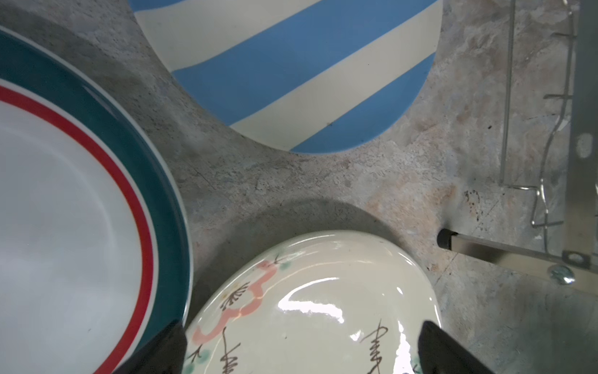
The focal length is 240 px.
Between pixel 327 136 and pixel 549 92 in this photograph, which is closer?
pixel 327 136

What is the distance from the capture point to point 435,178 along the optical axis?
0.657 feet

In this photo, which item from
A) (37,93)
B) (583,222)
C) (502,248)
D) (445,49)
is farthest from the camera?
(445,49)

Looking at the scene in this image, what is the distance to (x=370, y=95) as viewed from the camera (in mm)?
170

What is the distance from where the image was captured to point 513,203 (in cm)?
23.3

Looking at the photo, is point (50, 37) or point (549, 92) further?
point (549, 92)

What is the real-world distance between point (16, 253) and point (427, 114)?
265 mm

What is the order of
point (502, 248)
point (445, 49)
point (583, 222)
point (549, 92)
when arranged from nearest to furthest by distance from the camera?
point (583, 222) → point (502, 248) → point (445, 49) → point (549, 92)

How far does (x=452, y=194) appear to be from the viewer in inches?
8.17

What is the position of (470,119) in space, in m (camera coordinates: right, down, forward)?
(0.148, -0.054, 0.208)

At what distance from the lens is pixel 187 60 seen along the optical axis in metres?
0.131

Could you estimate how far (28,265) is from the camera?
0.122 metres

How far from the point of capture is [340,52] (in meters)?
0.163

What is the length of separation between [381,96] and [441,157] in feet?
0.250

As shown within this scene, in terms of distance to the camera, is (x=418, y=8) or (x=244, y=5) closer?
(x=244, y=5)

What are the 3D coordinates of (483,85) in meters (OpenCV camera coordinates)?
(0.160, -0.082, 0.210)

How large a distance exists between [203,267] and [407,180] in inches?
6.29

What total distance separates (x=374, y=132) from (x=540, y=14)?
21.6cm

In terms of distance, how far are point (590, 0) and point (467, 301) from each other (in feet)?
0.700

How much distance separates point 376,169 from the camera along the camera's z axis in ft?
0.599

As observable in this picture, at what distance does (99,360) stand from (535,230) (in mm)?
373

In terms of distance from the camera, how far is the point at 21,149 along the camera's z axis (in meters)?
0.119

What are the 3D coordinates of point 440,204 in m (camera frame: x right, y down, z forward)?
(0.120, 0.015, 0.204)
